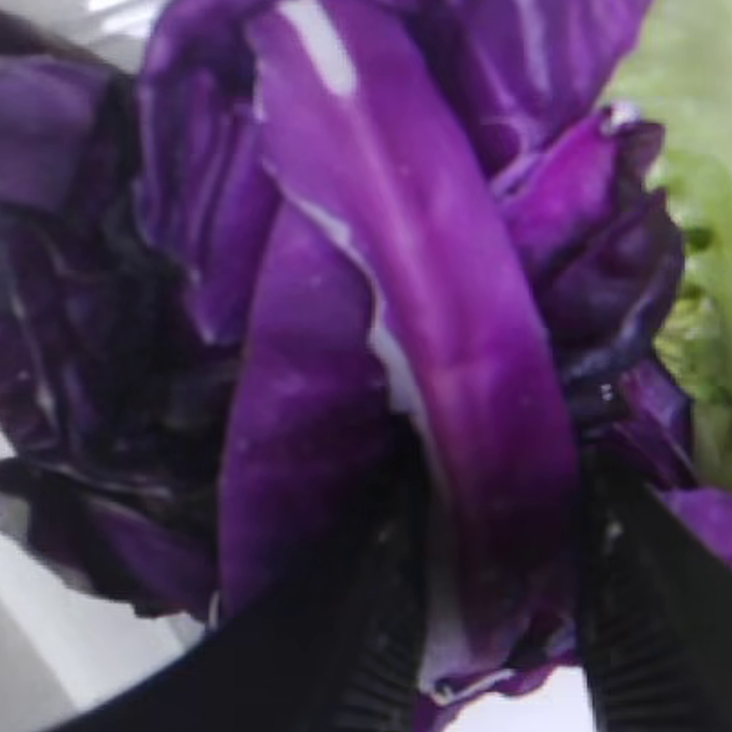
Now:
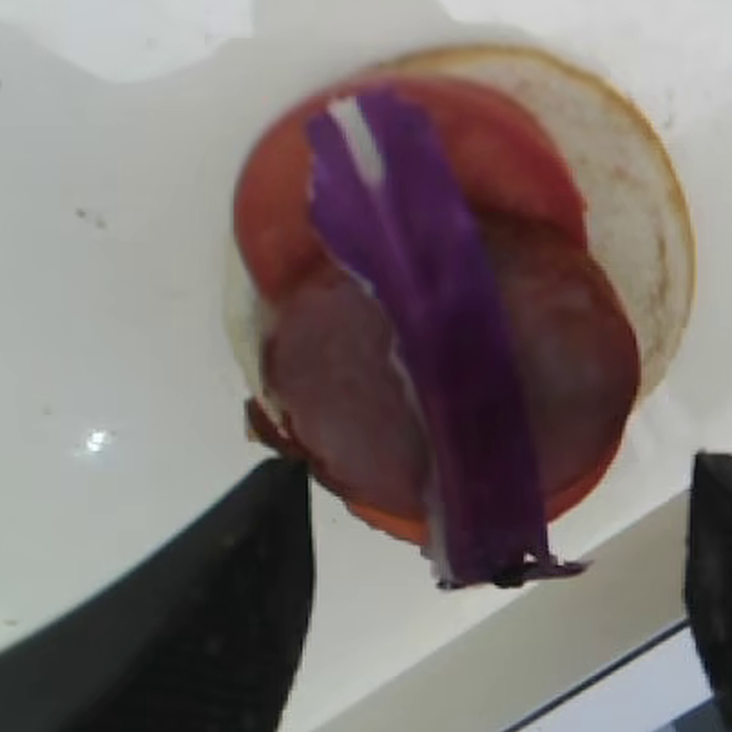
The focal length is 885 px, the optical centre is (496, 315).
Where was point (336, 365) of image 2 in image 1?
out of view
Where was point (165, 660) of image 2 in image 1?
on the gripper
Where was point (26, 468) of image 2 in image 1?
out of view
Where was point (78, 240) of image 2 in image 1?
out of view
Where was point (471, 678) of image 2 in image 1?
out of view
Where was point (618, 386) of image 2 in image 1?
out of view
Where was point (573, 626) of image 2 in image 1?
out of view
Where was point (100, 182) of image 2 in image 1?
out of view
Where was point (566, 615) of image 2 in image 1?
out of view
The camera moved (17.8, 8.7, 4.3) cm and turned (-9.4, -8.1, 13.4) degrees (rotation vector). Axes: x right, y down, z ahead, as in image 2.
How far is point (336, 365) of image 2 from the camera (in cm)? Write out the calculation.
Same point in image 1: out of view, so can't triangulate
Estimated depth ≈ 14.3 cm
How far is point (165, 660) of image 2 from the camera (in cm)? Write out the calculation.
Same point in image 1: it moves with the camera, so can't triangulate
Estimated depth ≈ 7.2 cm
